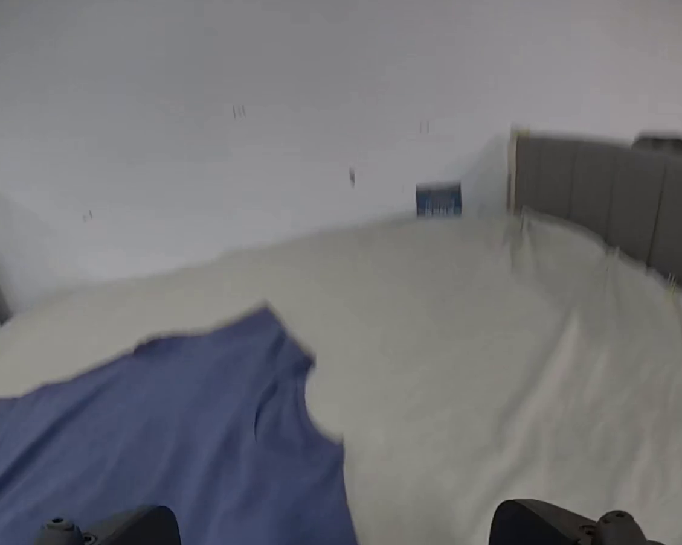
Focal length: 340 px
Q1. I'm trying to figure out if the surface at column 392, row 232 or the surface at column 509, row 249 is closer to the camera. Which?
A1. The surface at column 509, row 249.

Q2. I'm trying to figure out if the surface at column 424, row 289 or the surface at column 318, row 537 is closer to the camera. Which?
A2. The surface at column 318, row 537.

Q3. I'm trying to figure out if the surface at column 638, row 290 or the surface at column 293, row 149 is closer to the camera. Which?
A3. The surface at column 638, row 290.

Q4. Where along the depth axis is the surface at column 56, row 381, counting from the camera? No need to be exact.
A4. 48 cm.

